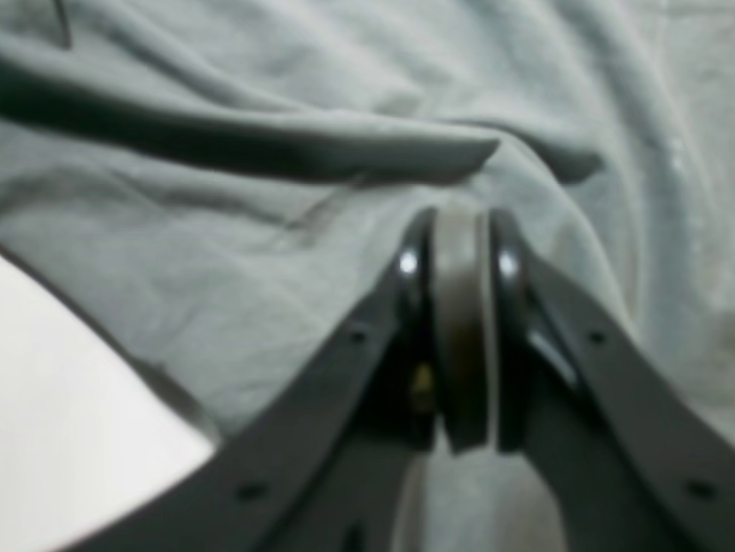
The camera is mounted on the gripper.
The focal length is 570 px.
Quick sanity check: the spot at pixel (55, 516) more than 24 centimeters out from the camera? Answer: Nope.
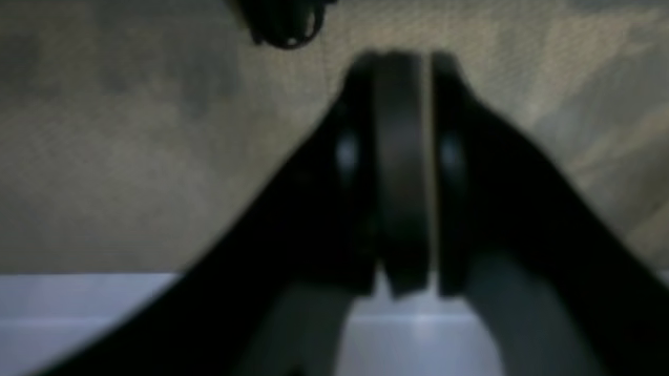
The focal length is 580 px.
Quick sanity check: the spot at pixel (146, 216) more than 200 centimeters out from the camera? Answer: Nope.
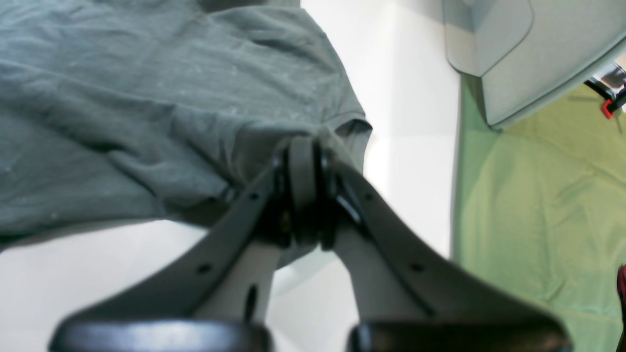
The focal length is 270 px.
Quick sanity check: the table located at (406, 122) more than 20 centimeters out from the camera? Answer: Yep.
